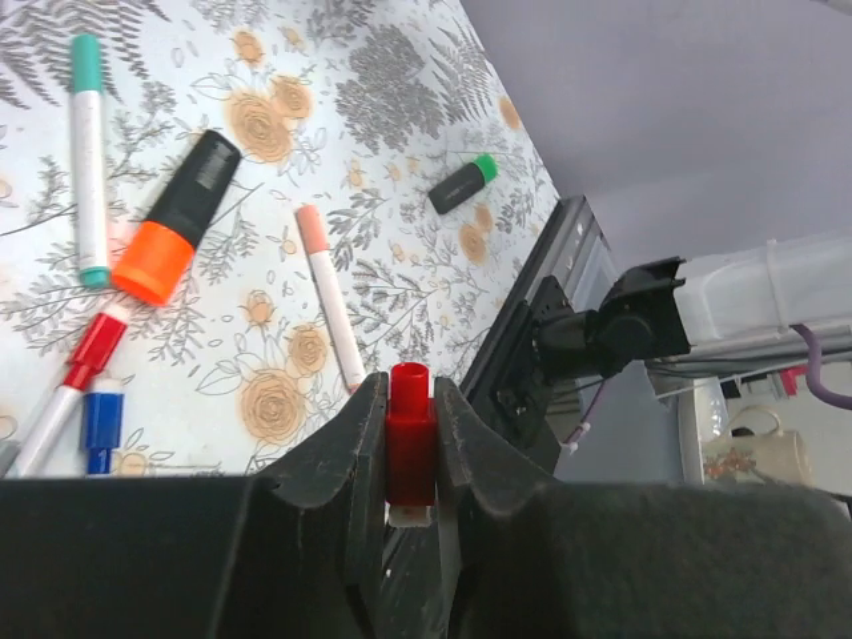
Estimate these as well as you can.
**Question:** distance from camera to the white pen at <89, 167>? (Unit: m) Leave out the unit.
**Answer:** 0.234

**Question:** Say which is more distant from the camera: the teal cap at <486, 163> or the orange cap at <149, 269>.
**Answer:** teal cap

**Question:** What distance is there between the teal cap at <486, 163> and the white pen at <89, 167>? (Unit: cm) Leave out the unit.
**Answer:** 35.2

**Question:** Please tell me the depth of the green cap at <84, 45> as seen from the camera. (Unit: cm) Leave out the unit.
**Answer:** 24.4

